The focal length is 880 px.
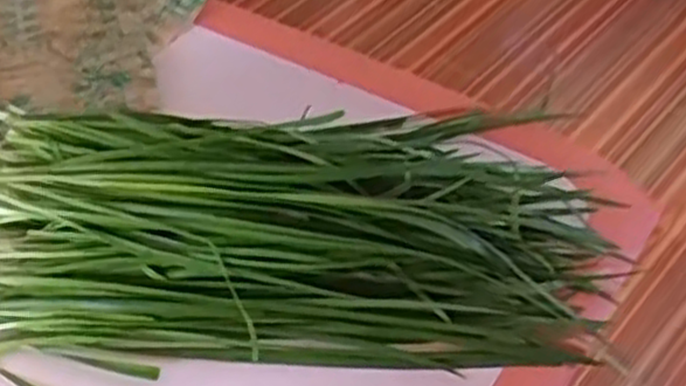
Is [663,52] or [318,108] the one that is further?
[663,52]

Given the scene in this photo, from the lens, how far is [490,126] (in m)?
0.592

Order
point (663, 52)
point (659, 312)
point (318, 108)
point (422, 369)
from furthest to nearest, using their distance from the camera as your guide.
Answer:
1. point (663, 52)
2. point (659, 312)
3. point (318, 108)
4. point (422, 369)

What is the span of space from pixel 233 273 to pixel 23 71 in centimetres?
25.7

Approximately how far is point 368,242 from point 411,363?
0.228 ft

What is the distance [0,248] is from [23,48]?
204 mm

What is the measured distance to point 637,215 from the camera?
1.805 ft

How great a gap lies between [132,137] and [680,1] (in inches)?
87.54

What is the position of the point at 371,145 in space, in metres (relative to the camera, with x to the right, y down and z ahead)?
(0.017, -0.028, 0.530)

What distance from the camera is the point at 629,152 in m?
2.065

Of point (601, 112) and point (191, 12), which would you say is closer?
point (191, 12)

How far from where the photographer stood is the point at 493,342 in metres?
0.479

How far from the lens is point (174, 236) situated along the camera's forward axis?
0.477 meters

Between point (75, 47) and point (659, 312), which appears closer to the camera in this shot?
point (75, 47)

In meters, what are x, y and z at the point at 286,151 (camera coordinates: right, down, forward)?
(-0.032, -0.024, 0.505)

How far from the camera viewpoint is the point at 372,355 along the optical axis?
18.77 inches

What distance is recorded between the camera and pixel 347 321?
48.0cm

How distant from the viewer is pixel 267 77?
2.115 feet

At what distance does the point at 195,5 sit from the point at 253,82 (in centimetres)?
8.1

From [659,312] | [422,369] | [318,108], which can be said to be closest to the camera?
[422,369]

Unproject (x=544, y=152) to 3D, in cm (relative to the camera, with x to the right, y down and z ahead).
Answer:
(13.6, -2.7, 60.4)

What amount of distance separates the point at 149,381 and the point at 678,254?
1.171 m

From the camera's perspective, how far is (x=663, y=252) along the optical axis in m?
1.459
